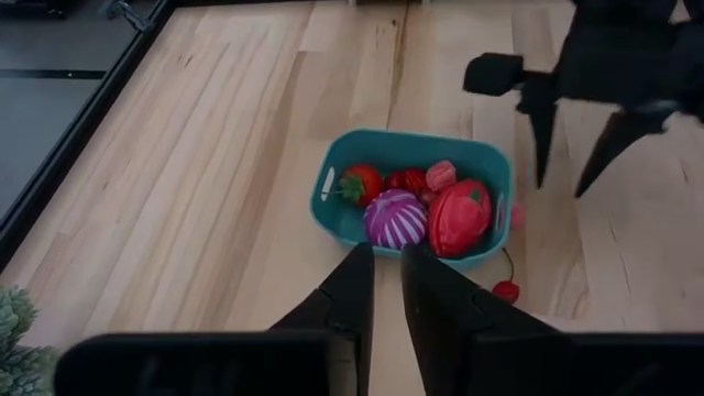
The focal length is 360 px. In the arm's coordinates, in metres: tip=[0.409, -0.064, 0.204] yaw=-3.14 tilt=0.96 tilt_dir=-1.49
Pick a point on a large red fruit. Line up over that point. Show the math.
Large red fruit: pixel (460, 209)
Going straight down, the gripper lands at: (398, 375)
Error right in the image ≈ 0.058 m
Error up in the image ≈ 0.111 m
Image right, in the arm's axes = (cos(yaw), sin(yaw)) = (cos(-3.14), sin(-3.14)) = (-1.000, -0.002)
Image up, in the arm's axes = (-sin(yaw), cos(yaw)) = (0.002, -1.000)
Move = error right · image right + error up · image up = 0.058 · (-1.000, -0.002) + 0.111 · (0.002, -1.000) = (-0.058, -0.111) m
Target = tip + move = (0.409, -0.064) + (-0.058, -0.111) = (0.351, -0.175) m
Distance to move = √((-0.058)² + (-0.111)²) = 0.125 m
Already lined up (within 0.02 m)? 0.125 ≥ 0.02, so no
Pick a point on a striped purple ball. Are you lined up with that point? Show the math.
Striped purple ball: pixel (394, 213)
Going straight down, the gripper lands at: (398, 375)
Error right in the image ≈ 0.005 m
Error up in the image ≈ 0.114 m
Image right, in the arm's axes = (cos(yaw), sin(yaw)) = (cos(-3.14), sin(-3.14)) = (-1.000, -0.002)
Image up, in the arm's axes = (-sin(yaw), cos(yaw)) = (0.002, -1.000)
Move = error right · image right + error up · image up = 0.005 · (-1.000, -0.002) + 0.114 · (0.002, -1.000) = (-0.005, -0.114) m
Target = tip + move = (0.409, -0.064) + (-0.005, -0.114) = (0.404, -0.178) m
Distance to move = √((-0.005)² + (-0.114)²) = 0.114 m
Lined up (within 0.02 m)? 0.114 ≥ 0.02, so no
